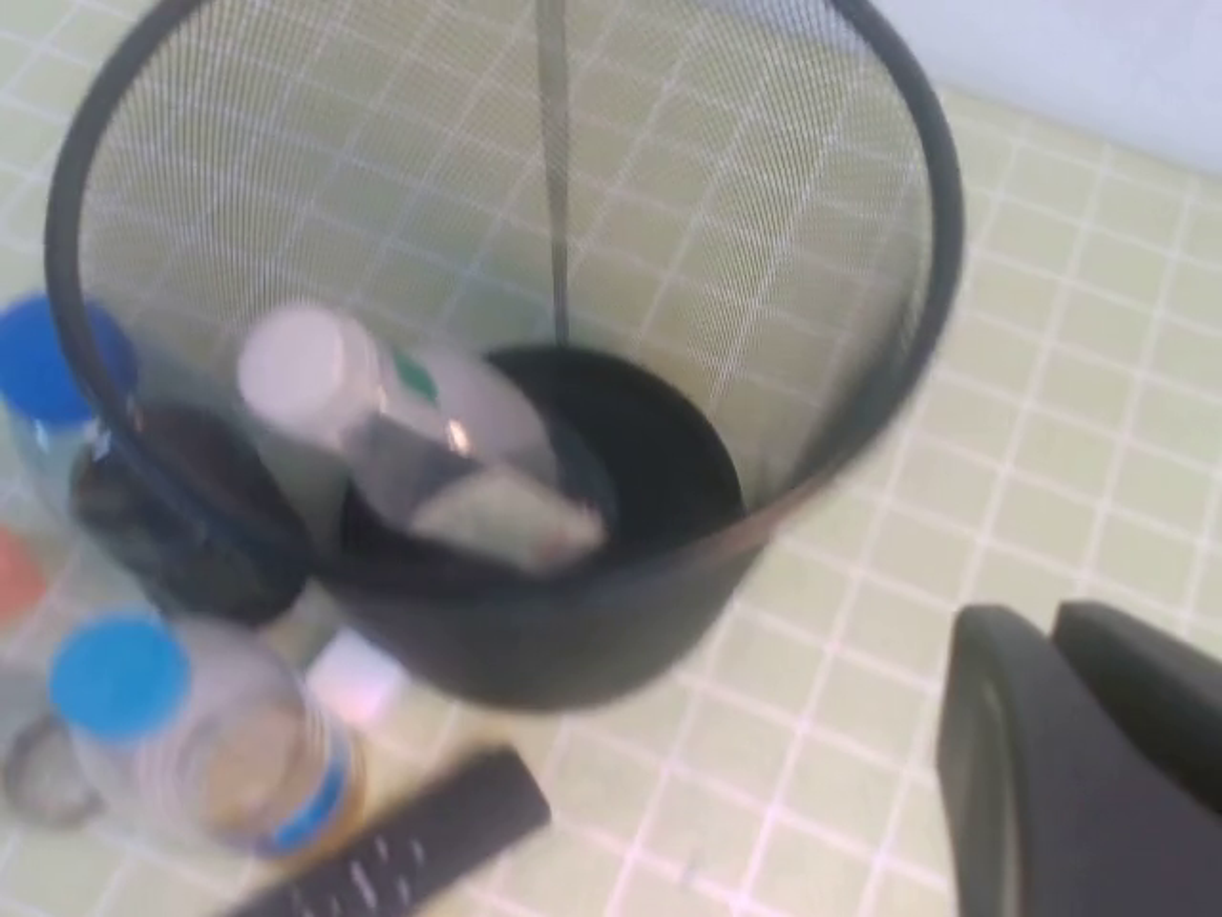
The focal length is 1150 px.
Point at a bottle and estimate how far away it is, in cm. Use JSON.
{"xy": [201, 736], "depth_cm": 37.5}
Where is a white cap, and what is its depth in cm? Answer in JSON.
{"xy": [333, 373], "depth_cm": 36.5}
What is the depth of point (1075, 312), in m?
0.602
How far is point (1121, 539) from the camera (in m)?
0.552
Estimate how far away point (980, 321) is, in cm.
59.9
